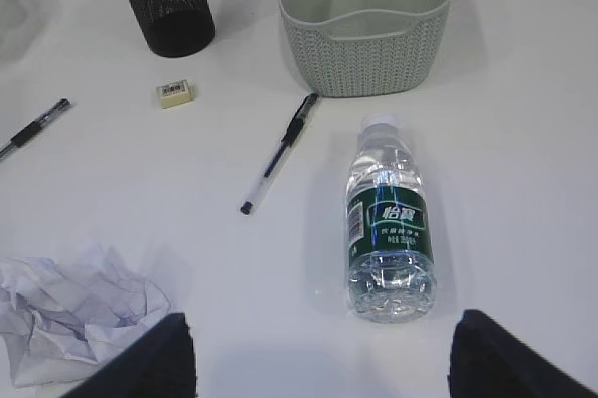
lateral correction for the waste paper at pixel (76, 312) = left
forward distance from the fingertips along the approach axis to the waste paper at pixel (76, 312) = 177 millimeters
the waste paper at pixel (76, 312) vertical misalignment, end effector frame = down 115 millimeters
